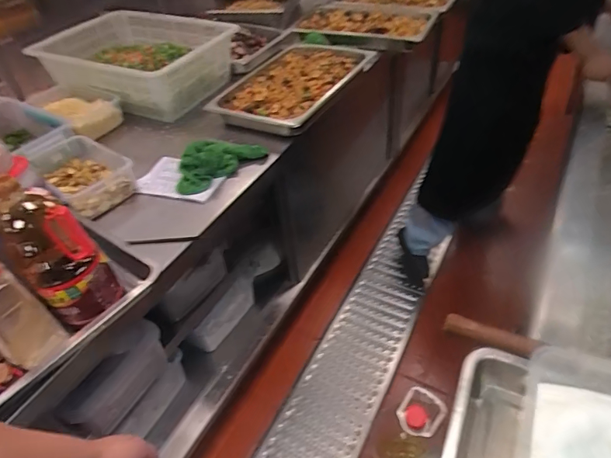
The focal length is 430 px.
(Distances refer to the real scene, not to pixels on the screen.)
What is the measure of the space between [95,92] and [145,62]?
0.185 metres

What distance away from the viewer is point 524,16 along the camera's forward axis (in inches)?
43.59

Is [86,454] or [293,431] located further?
[293,431]

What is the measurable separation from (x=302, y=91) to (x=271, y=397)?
110.0 centimetres

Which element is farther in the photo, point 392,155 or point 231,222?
point 392,155

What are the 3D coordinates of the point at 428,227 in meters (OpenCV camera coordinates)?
(0.501, -0.005, 1.742)

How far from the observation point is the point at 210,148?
3.579ft

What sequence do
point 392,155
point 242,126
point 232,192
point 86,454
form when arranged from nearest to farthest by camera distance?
point 86,454 < point 232,192 < point 242,126 < point 392,155

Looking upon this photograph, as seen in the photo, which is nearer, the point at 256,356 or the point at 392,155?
the point at 256,356

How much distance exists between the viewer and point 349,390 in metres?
1.478

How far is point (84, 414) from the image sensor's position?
874 mm

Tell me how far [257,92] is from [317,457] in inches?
44.13

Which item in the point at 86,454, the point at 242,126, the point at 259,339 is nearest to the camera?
the point at 86,454

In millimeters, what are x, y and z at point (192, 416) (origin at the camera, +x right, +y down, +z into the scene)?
(-332, 555, 1289)

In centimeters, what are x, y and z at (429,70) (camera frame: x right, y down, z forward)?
(67.3, -85.9, 231.1)

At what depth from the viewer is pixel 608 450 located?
480mm

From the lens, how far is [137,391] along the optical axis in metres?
0.998

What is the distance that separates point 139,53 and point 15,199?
2.967 feet

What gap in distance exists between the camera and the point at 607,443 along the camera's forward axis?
0.481 m

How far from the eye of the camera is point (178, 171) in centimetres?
107.3

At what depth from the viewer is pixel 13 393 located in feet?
2.148

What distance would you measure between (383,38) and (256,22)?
22.25 inches

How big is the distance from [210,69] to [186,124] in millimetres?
276
